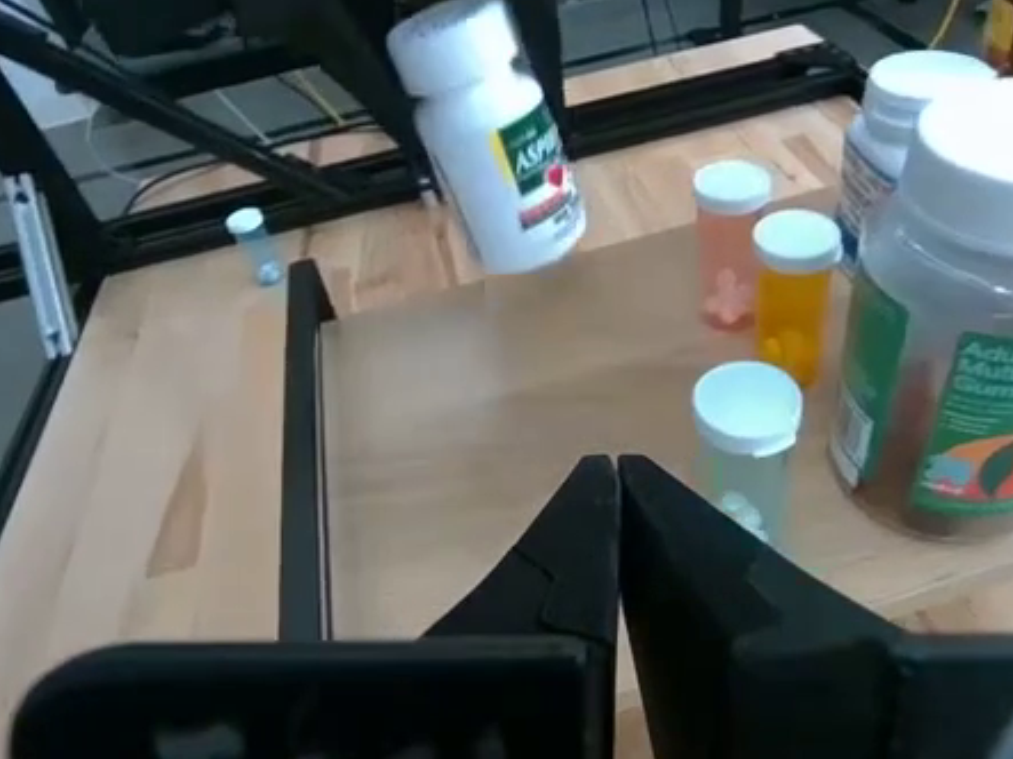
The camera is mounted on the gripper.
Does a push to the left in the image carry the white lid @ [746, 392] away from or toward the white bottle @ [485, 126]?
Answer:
Toward.
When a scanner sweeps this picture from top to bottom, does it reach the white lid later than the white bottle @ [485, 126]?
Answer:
Yes.
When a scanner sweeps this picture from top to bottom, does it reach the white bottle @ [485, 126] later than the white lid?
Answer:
No.
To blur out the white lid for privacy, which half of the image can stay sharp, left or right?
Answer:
Left.
